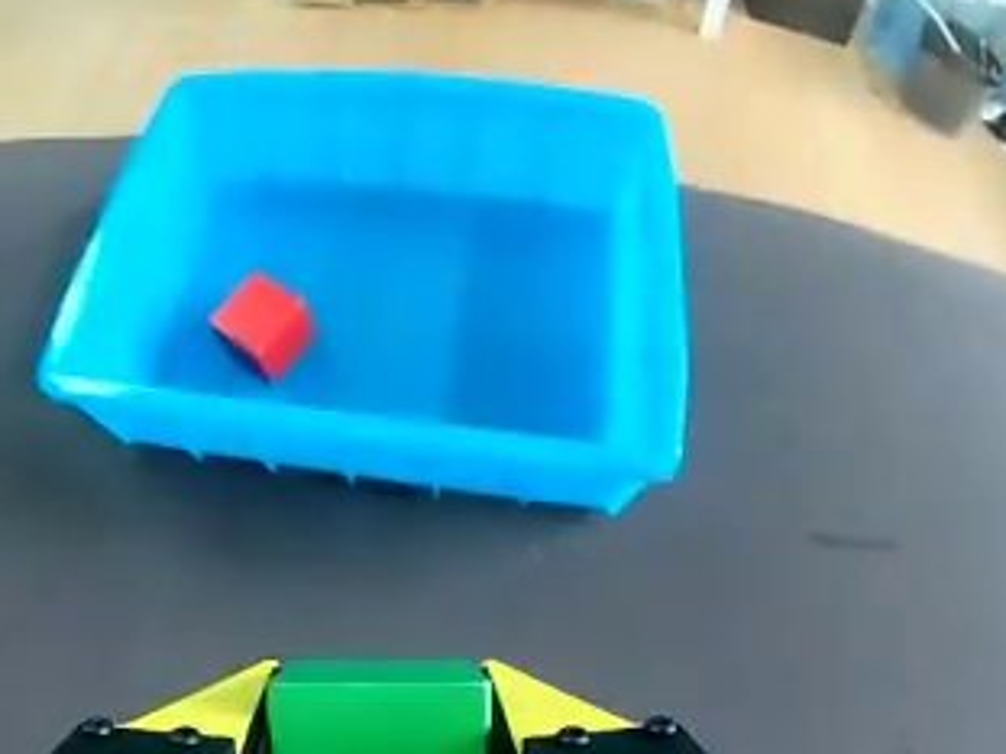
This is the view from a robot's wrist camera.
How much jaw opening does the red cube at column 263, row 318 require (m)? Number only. 0.039
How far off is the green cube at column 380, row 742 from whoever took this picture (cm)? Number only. 8.8
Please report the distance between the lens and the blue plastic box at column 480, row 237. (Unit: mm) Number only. 320
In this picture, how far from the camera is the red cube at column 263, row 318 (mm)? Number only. 276
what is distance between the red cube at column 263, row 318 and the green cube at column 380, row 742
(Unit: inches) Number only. 8.5
